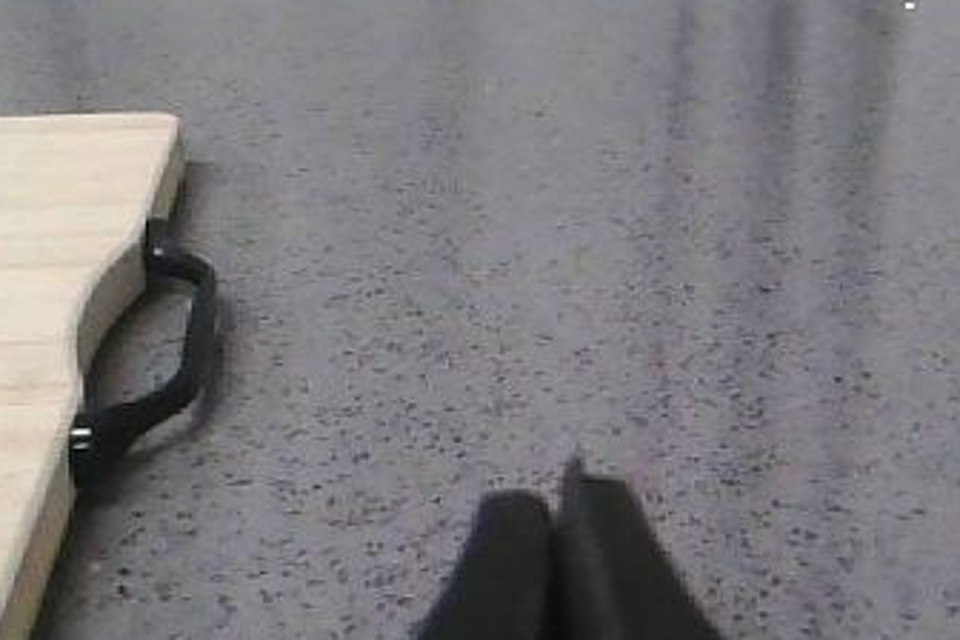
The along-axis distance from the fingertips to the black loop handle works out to 154 millimeters.
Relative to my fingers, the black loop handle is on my left.
